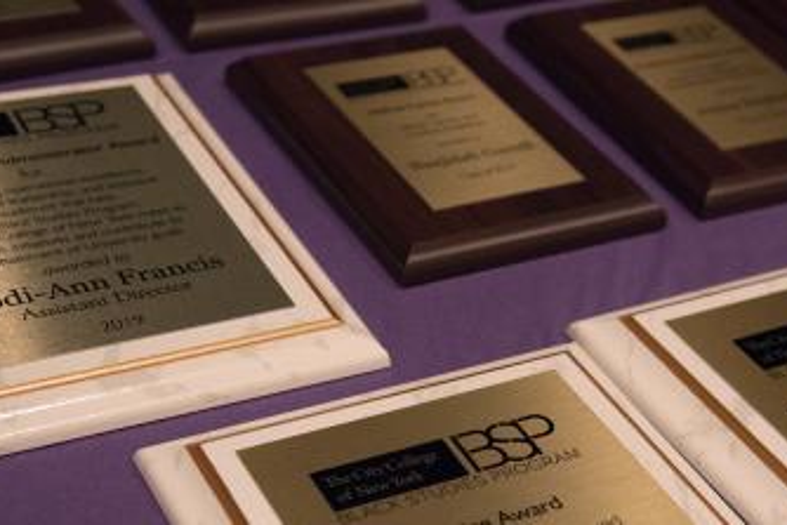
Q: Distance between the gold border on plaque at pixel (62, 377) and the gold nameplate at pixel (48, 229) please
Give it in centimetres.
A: 9.0 centimetres
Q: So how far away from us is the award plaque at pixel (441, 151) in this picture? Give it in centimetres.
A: 108.7 centimetres
